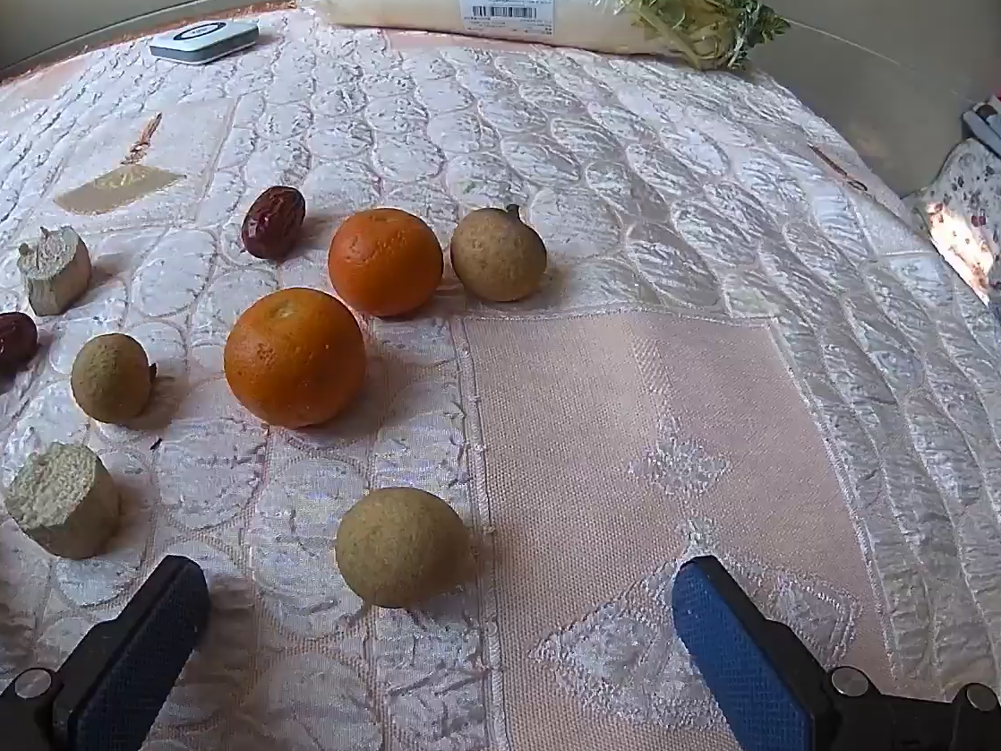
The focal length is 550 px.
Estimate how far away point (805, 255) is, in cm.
17.8
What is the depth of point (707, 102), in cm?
26.5
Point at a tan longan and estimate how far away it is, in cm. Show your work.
Pixel: (401, 548)
Endpoints: (335, 548), (471, 548)
Size in pixels = 471 - 335 = 136 px
Actual size ≈ 2.6 cm
Depth = focal length · actual size / size in pixels = 550 · 2.6 / 136 = 10.5 cm
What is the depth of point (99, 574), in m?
0.112
